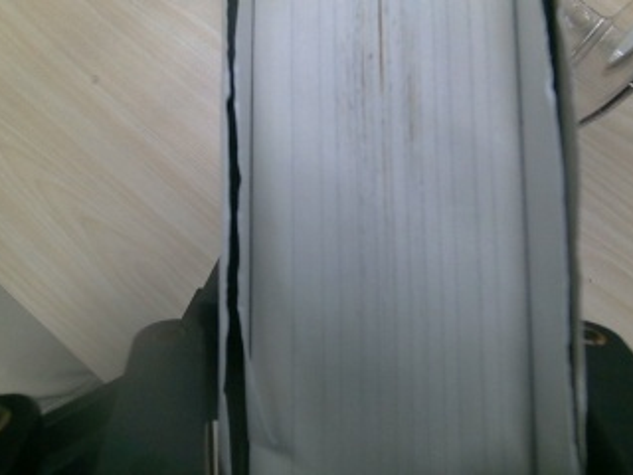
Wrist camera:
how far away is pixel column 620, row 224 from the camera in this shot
27.9 centimeters
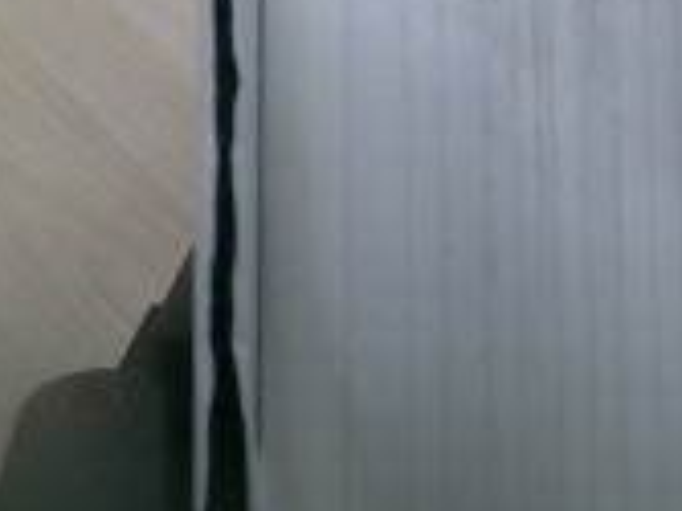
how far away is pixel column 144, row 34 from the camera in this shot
29.7 centimeters
